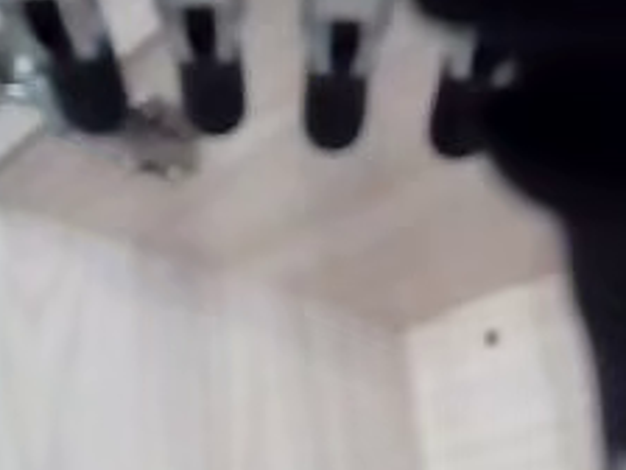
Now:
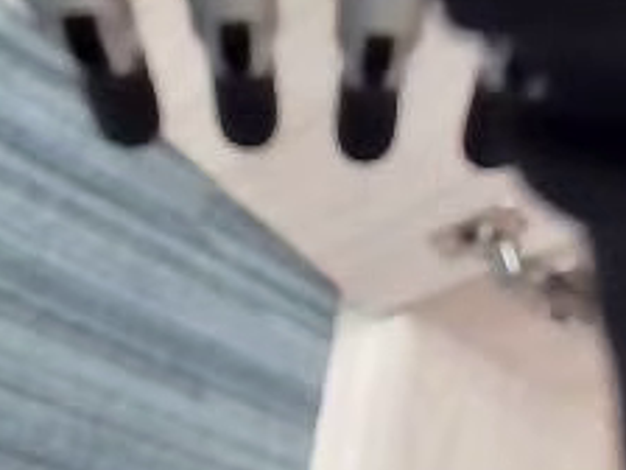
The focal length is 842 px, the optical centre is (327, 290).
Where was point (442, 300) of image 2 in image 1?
[9, 172]
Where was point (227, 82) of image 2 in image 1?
moved
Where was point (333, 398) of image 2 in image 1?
out of view
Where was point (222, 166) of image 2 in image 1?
out of view
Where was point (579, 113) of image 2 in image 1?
on the gripper
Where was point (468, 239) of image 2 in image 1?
out of view
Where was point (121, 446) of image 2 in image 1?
out of view
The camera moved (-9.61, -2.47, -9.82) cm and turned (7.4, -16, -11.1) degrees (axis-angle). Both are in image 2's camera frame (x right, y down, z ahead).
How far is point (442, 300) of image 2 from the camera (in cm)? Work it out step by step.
Match in image 1: (9, 172)
Lens distortion: small
Without the rotation = (9, 172) rotated by (-7.4, 16, 11.1) degrees = (275, 252)
Shift in x = 275 − 442 = -167 px
Pixels from centre = 275 − 327 = -52 px
Depth = (focal length × move right − pixels from centre × move ahead) / shift = (842 × (-9.61) − (-52) × (-9.82)) / (-167) = (-8091.62 − 510.64) / (-167) = -8602.26 / (-167) = 51.5 cm
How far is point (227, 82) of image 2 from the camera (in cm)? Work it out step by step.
Match in image 1: it moved, so can't triangulate
Depth ≈ 17.1 cm
